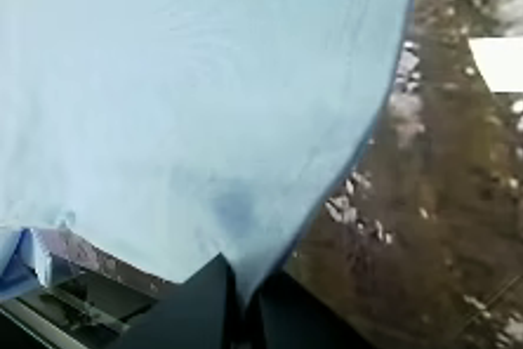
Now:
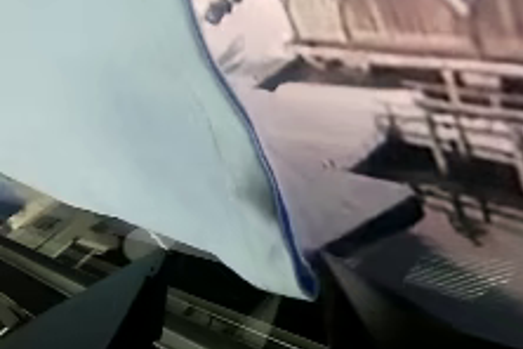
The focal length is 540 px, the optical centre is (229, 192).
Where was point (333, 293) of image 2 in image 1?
on the gripper
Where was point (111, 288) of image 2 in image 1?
on the gripper
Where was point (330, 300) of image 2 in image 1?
on the gripper
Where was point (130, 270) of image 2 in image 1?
on the gripper
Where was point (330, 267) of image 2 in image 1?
on the gripper
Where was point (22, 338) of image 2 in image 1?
on the gripper
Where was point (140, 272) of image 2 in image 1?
on the gripper
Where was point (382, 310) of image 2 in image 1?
on the gripper
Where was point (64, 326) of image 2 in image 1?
on the gripper
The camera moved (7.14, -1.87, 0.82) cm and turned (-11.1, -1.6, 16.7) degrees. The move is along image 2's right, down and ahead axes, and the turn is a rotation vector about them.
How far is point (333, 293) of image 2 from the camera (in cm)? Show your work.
In image 1: it moves with the camera, so can't triangulate
Estimated depth ≈ 14.5 cm
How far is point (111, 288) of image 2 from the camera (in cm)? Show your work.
In image 1: it moves with the camera, so can't triangulate
Estimated depth ≈ 13.1 cm
